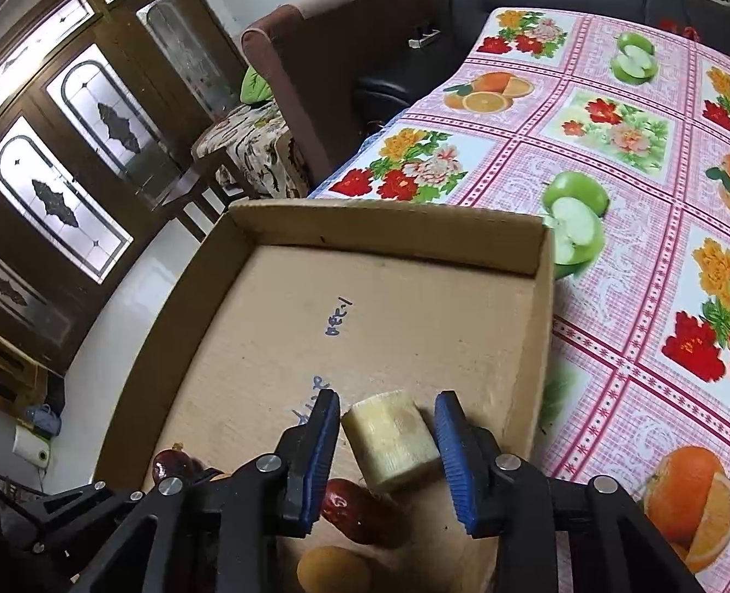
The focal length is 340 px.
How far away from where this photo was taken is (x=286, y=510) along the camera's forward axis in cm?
6.5

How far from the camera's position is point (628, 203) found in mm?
150

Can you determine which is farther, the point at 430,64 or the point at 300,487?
the point at 430,64

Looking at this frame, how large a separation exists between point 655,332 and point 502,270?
0.283 feet

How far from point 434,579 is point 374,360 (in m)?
0.10

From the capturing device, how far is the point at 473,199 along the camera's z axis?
7.73 inches

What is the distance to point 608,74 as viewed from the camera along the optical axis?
198 mm

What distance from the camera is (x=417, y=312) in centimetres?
16.4

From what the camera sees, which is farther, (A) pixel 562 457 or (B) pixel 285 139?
(B) pixel 285 139

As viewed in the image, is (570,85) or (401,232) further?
(570,85)

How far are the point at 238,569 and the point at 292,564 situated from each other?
10.0 centimetres

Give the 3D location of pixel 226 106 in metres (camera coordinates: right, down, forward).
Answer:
(-1.297, -1.758, 2.545)

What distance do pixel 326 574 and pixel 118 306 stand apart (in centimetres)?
290.6

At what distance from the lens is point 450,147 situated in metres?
0.23

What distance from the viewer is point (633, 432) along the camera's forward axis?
98mm

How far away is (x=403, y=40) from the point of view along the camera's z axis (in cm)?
111.6

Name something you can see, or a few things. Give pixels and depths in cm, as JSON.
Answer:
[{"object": "red date", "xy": [353, 507], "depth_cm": 10.7}, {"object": "yellow fruit", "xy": [330, 573], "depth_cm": 9.0}]

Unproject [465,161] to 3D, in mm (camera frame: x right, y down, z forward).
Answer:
(69, -96, 217)
